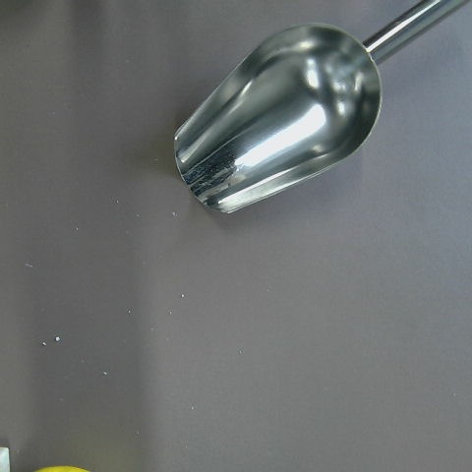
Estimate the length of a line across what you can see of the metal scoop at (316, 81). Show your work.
Real span ~ 9.2 cm
Endpoints: (274, 34), (366, 138)
Span in pixels = sqrt((366 - 274)**2 + (138 - 34)**2) = 139 px
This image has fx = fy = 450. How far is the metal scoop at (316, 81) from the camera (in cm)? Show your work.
Depth = focal length * real span / span in pixels = 450 * 9.2 / 139 = 29.8 cm
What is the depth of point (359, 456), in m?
0.344
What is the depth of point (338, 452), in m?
0.344
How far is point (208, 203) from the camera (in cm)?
33.8
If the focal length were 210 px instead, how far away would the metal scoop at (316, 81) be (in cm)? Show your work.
Depth = focal length * real span / span in pixels = 210 * 9.2 / 139 = 13.9 cm
